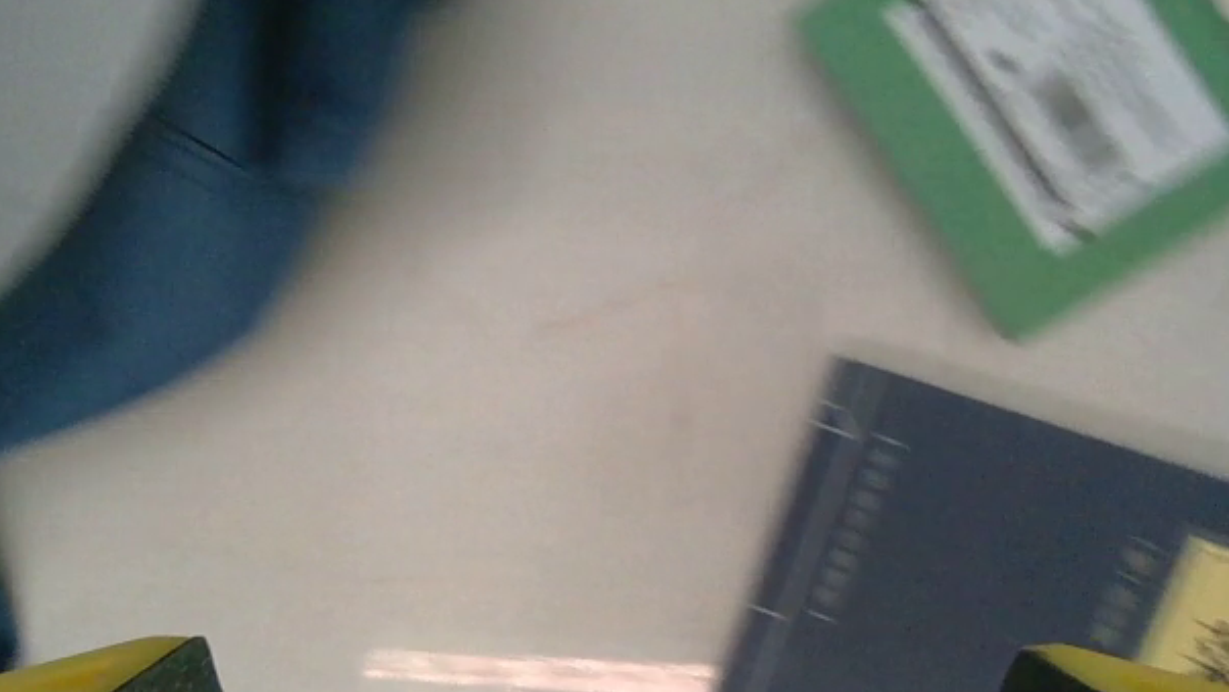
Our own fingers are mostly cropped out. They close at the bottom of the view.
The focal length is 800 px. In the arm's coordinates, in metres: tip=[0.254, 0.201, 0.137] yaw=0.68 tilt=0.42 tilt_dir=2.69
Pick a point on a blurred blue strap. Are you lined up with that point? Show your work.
Blurred blue strap: pixel (174, 254)
Spot straight below the gripper: (690, 489)
Error right in the image ≈ -0.119 m
Error up in the image ≈ 0.059 m
Image right, in the arm's axes = (cos(yaw), sin(yaw)) = (cos(0.68), sin(0.68)) = (0.778, 0.629)
Image up, in the arm's axes = (-sin(yaw), cos(yaw)) = (-0.629, 0.778)
Move = error right × image right + error up × image up = -0.119 × (0.778, 0.629) + 0.059 × (-0.629, 0.778) = (-0.130, -0.029) m
New position = tip + move = (0.254, 0.201) + (-0.130, -0.029) = (0.124, 0.172) m
Length of the move = √((-0.130)² + (-0.029)²) = 0.133 m
Lined up (within 0.02 m)? 0.133 ≥ 0.02, so no
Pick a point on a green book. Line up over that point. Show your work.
Green book: pixel (1019, 101)
Spot straight below the gripper: (690, 489)
Error right in the image ≈ 0.072 m
Error up in the image ≈ 0.092 m
Image right, in the arm's axes = (cos(yaw), sin(yaw)) = (cos(0.68), sin(0.68)) = (0.778, 0.629)
Image up, in the arm's axes = (-sin(yaw), cos(yaw)) = (-0.629, 0.778)
Move = error right × image right + error up × image up = 0.072 × (0.778, 0.629) + 0.092 × (-0.629, 0.778) = (-0.002, 0.117) m
New position = tip + move = (0.254, 0.201) + (-0.002, 0.117) = (0.252, 0.318) m
Length of the move = √((-0.002)² + 0.117²) = 0.117 m
Lined up to begin with (within 0.02 m)? 0.117 ≥ 0.02, so no
